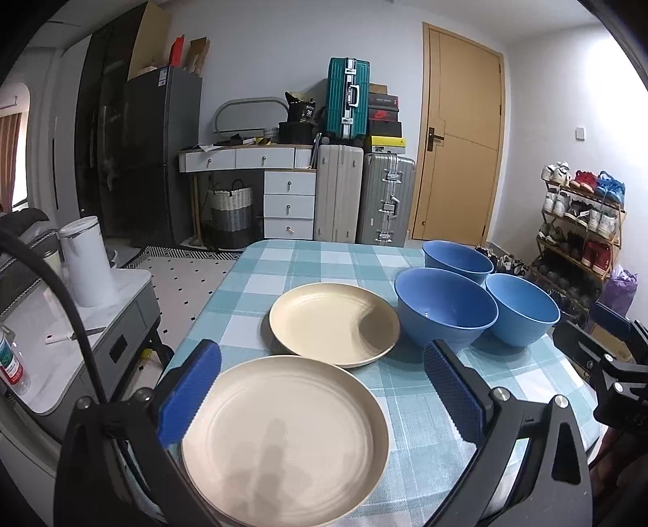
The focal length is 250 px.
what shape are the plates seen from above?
round
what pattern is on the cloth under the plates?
It has a checked pattern.
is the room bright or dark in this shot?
bright, well lit
What distance is there between the checked table at <324, 259> and the single cream plate at <333, 324> (m)? Number only.
0.251
Between the low grey cabinet at <129, 331> and the surface at <354, 180>, how much farther out is the latter (m)? Number only.
1.023
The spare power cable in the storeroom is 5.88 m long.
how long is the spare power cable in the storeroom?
The spare power cable is 5.88 m long.
